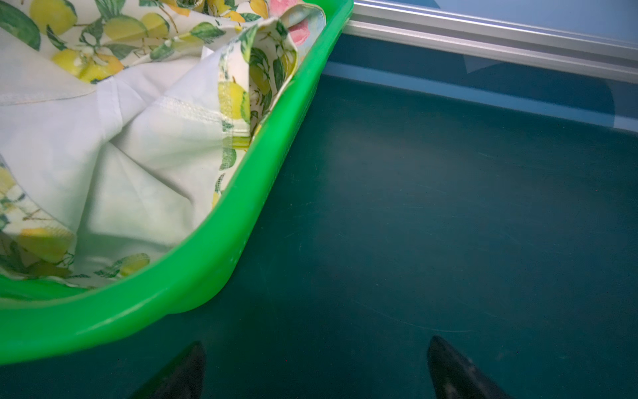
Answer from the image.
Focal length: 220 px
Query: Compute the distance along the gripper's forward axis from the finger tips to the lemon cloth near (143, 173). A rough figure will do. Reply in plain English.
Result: It's 73 mm.
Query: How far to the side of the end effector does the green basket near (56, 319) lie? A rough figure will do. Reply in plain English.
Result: Probably 68 mm to the left.
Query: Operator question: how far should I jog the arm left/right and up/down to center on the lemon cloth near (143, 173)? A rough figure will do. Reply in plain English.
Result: I'd say 106 mm to the left and 45 mm up.
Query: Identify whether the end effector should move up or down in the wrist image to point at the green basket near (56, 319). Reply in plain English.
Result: It has to go up to point at the green basket near (56, 319).
